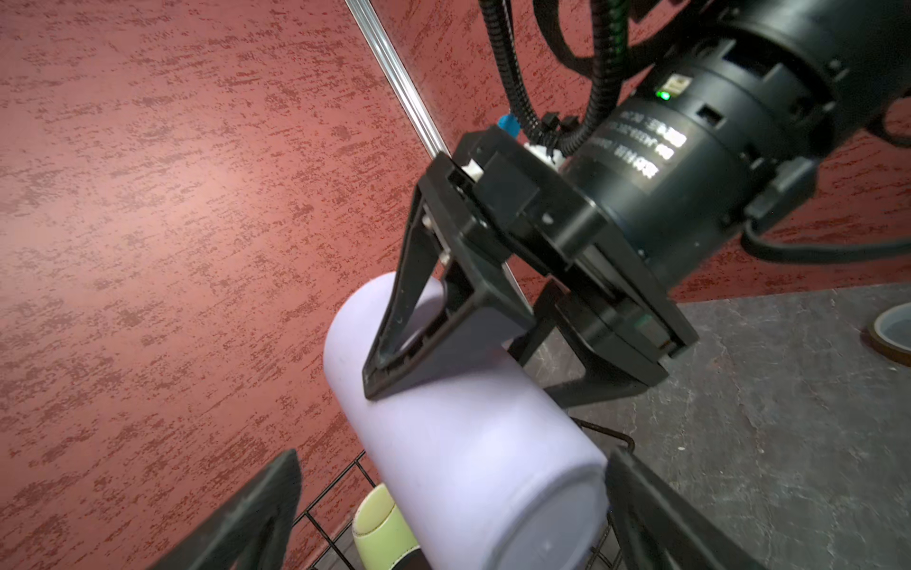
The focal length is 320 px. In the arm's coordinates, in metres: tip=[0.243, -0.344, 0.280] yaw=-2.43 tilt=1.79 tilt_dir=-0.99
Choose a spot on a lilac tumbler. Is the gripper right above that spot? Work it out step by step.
Lilac tumbler: at (468, 445)
Where the gripper would land: (455, 467)
Gap right in the image ≈ 0.005 m
Gap up in the image ≈ 0.004 m
Image right, in the arm's axes = (cos(yaw), sin(yaw)) = (cos(-2.43), sin(-2.43)) = (-0.757, -0.653)
Image up, in the arm's axes = (-sin(yaw), cos(yaw)) = (0.653, -0.757)
Move = gap right × image right + gap up × image up = 0.005 × (-0.757, -0.653) + 0.004 × (0.653, -0.757) = (-0.001, -0.006) m
Target = tip + move = (0.243, -0.344) + (-0.001, -0.006) = (0.242, -0.350) m
Distance to move = √((-0.001)² + (-0.006)²) = 0.006 m
Lined up (within 0.02 m)? 0.006 < 0.02, so yes
